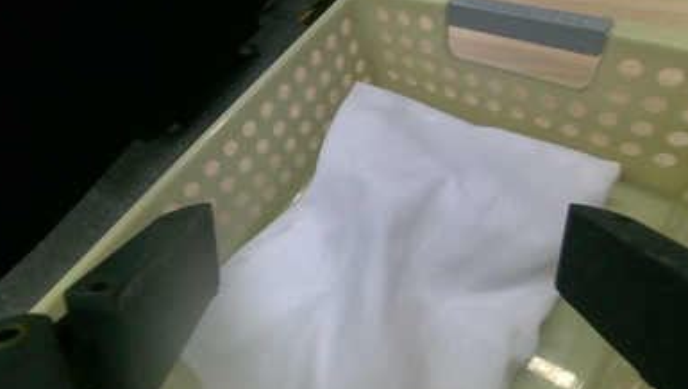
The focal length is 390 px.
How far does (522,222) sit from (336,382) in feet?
0.370

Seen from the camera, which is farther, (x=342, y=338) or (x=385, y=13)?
(x=385, y=13)

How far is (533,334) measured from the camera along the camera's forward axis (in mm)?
168

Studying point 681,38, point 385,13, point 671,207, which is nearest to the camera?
point 681,38

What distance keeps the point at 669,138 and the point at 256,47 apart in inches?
62.58

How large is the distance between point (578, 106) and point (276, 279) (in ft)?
0.590

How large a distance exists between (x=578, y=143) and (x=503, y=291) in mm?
97

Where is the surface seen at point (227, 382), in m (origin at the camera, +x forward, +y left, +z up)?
(0.178, 0.053, -0.087)

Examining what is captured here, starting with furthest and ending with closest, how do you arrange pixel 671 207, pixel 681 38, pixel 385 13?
pixel 385 13, pixel 671 207, pixel 681 38

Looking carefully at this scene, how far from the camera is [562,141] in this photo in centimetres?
21.8

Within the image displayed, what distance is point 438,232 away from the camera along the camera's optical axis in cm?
18.7

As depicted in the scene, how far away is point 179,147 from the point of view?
1.325 metres

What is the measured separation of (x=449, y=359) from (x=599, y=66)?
0.149m

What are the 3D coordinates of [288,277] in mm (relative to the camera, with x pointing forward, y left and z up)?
(201, 29, -43)

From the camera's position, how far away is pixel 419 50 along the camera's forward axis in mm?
241

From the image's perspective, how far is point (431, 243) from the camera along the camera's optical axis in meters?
0.185

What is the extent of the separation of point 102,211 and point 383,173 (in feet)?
4.264

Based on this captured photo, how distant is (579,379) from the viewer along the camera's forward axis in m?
0.168

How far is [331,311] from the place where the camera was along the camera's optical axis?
0.175 metres

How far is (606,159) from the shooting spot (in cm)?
20.7

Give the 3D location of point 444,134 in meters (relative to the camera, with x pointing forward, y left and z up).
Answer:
(0.223, -0.058, 0.035)

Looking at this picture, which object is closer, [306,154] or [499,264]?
[499,264]

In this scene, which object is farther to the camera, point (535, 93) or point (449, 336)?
point (535, 93)
